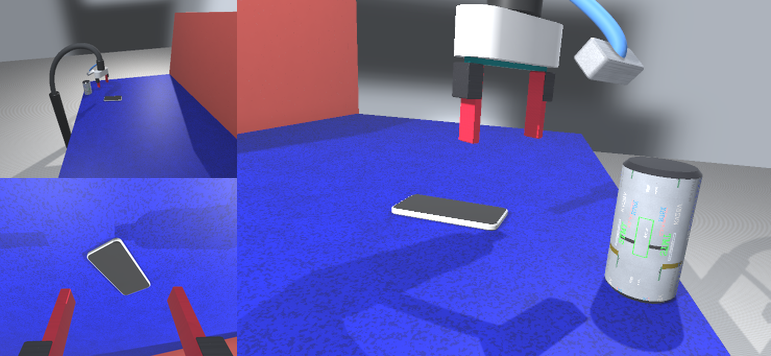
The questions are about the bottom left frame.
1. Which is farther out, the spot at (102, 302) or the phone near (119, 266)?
spot at (102, 302)
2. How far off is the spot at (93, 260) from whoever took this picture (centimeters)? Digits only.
24.2
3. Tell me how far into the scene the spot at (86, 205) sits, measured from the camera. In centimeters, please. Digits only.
18.4
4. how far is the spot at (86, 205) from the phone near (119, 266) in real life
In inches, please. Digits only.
4.7
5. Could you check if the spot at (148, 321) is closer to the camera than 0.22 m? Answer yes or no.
No.
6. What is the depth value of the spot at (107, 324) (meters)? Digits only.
0.447
